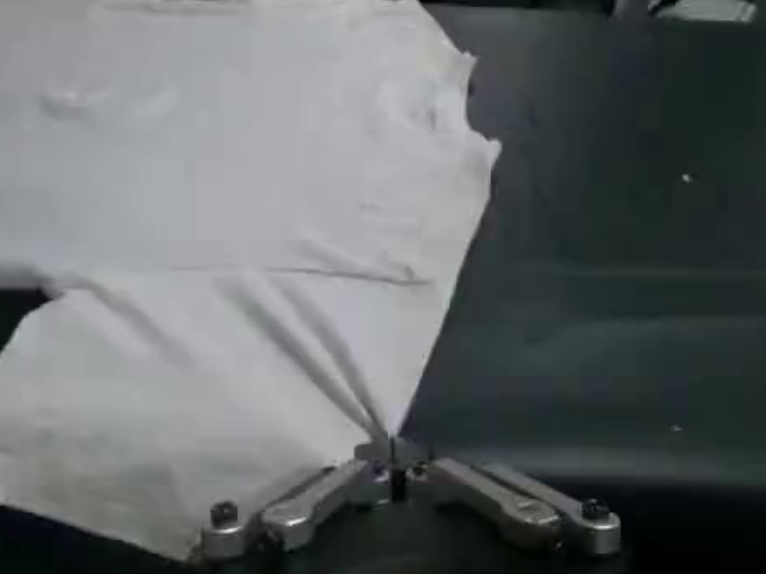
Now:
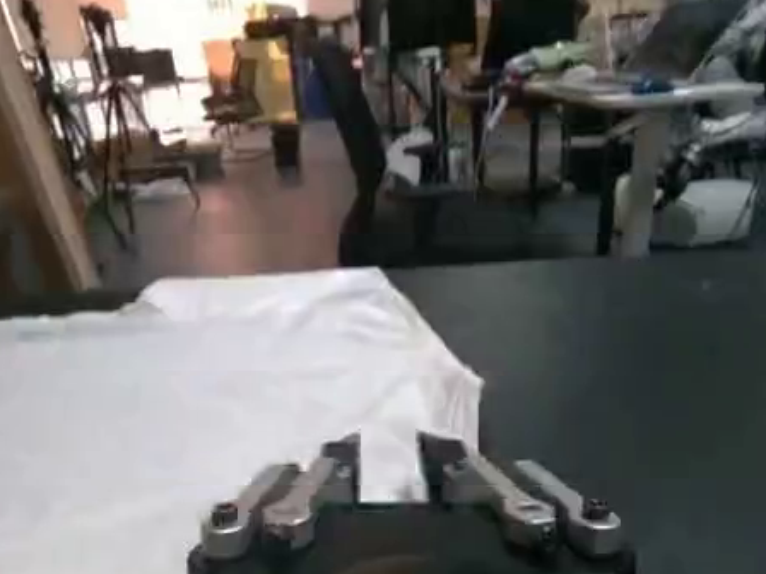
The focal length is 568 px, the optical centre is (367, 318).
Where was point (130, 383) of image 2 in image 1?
[246, 46]
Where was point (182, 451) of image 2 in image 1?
[298, 83]
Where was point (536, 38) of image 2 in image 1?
out of view
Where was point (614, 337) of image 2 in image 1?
[574, 59]
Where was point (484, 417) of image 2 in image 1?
[484, 88]
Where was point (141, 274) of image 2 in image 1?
hidden
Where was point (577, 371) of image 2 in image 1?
[545, 73]
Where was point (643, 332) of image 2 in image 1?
[594, 59]
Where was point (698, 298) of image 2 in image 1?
[637, 45]
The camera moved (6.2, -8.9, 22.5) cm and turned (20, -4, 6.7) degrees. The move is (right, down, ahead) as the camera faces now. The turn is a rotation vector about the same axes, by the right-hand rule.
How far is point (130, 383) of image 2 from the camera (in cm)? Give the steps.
Same point in image 1: (246, 46)
Lens distortion: small
Corrected for the turn = (246, 46) rotated by (-20, 4, -6.7) degrees = (279, 276)
Disparity in x = 279 - 130 = 149 px
Pixels from centre = 279 - 367 = -88 px
Depth = (focal length * move right - pixels from centre * move ahead) / disparity = (568 * 6.2 - (-88) * 22.5) / 149 = (3521.6 - (-1980)) / 149 = 5501.6 / 149 = 36.9 cm
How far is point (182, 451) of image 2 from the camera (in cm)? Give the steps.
Same point in image 1: (298, 83)
Lens distortion: small
Corrected for the turn = (298, 83) rotated by (-20, 4, -6.7) degrees = (328, 300)
Disparity in y = 300 - 451 = -151 px
Pixels from centre = 300 - 318 = -18 px
Depth = (focal length * move down - pixels from centre * move ahead) / disparity = (568 * (-8.9) - (-18) * 22.5) / (-151) = (-5055.2 - (-405)) / (-151) = -4650.2 / (-151) = 30.8 cm
